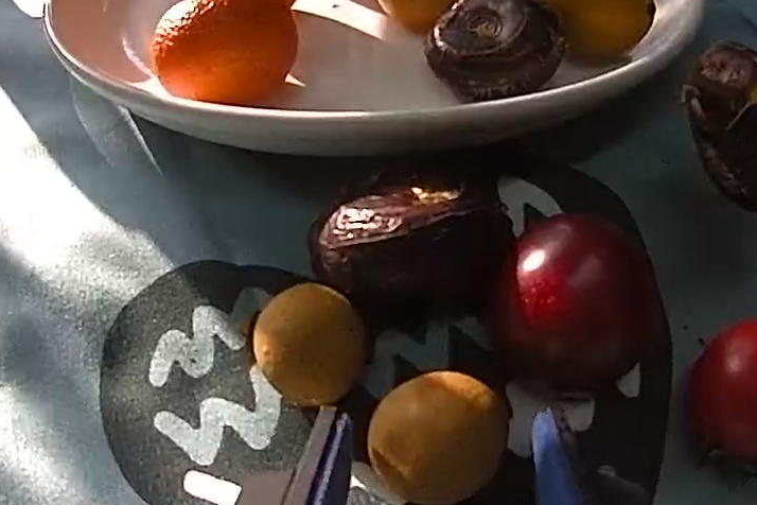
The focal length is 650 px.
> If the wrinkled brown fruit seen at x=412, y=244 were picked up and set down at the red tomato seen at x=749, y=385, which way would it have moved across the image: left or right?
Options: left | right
right
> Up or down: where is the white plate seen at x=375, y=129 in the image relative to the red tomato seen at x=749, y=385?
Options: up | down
up
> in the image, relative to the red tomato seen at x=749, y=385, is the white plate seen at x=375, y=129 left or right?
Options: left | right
left
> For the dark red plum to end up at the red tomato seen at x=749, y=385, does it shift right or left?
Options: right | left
right
